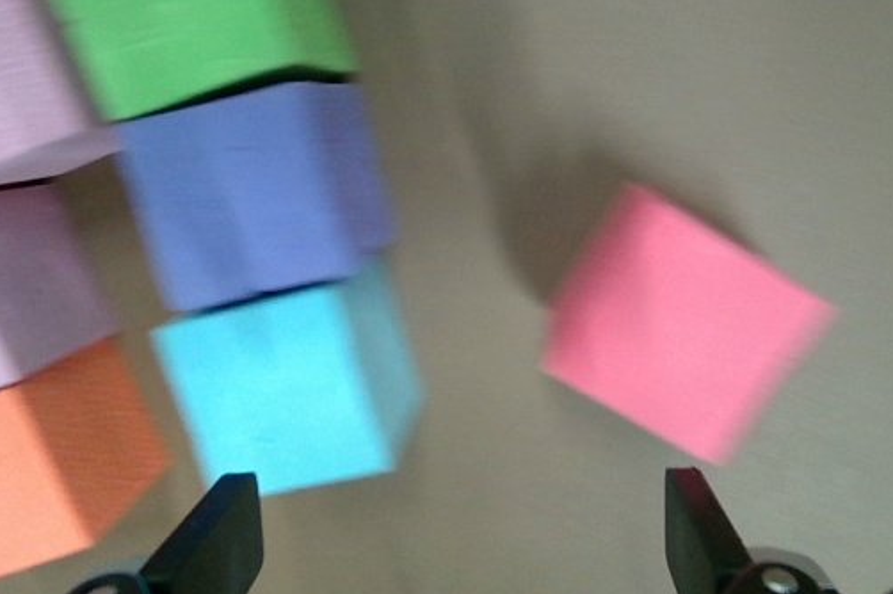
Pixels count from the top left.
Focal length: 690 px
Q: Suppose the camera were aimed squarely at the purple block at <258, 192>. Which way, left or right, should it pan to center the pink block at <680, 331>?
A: right
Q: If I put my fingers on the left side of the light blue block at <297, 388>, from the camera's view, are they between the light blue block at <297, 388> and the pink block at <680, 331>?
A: no
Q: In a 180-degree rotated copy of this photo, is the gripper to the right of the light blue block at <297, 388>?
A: no
